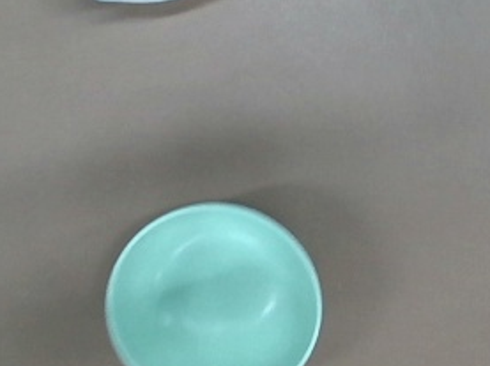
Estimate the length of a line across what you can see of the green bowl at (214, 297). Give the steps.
Physical size ~ 13.9 cm
Opposite edges: (107, 306), (321, 306)
Apparent size = 321 - 107 = 214 px
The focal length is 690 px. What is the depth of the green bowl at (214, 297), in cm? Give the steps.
Distance from the camera = focal length * physical size / apparent size = 690 * 13.9 / 214 = 44.8 cm
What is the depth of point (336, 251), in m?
0.472
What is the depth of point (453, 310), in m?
0.477
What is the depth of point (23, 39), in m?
0.446
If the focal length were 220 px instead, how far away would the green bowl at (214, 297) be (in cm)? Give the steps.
Distance from the camera = focal length * physical size / apparent size = 220 * 13.9 / 214 = 14.3 cm
